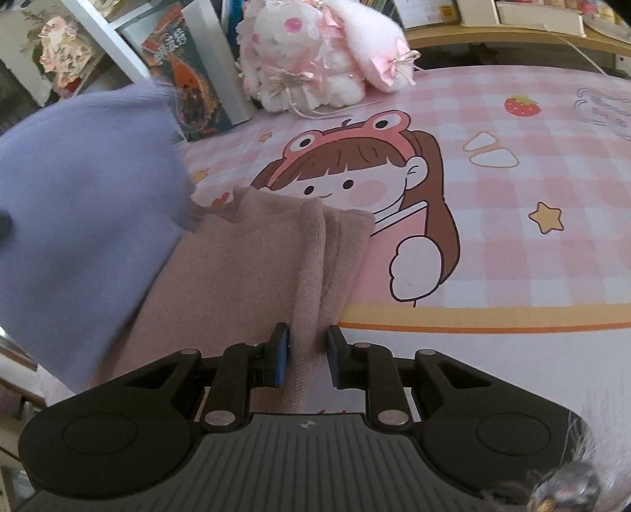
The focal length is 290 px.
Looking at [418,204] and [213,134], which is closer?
[418,204]

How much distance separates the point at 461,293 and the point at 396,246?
5.3 centimetres

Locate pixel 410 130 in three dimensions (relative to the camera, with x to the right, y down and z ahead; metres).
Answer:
(0.096, -0.119, 0.237)

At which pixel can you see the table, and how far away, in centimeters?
[532, 166], 15.8 centimeters

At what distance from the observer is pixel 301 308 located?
14.9cm

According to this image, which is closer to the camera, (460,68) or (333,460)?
(333,460)

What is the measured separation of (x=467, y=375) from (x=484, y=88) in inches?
11.74

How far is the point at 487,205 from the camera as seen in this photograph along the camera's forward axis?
0.163m

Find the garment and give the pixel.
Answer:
[79, 221]

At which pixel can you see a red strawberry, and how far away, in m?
(521, 105), 0.190 m

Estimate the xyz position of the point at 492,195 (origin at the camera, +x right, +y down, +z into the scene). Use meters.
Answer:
(0.126, -0.045, 0.165)

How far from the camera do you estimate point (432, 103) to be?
246 mm

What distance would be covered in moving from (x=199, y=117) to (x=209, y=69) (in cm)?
10.5

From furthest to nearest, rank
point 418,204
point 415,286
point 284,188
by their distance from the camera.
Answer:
point 284,188 → point 418,204 → point 415,286

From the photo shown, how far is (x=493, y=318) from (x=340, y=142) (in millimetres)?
214

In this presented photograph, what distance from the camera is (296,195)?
0.840 ft

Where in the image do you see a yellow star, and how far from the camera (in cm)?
[546,217], 13.7 cm

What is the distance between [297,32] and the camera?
0.241 metres

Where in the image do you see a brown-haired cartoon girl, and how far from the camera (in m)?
(355, 173), 0.237 m

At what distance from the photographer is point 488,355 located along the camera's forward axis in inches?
4.76

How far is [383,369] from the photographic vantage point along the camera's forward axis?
7.8cm

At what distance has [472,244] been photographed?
15.6cm
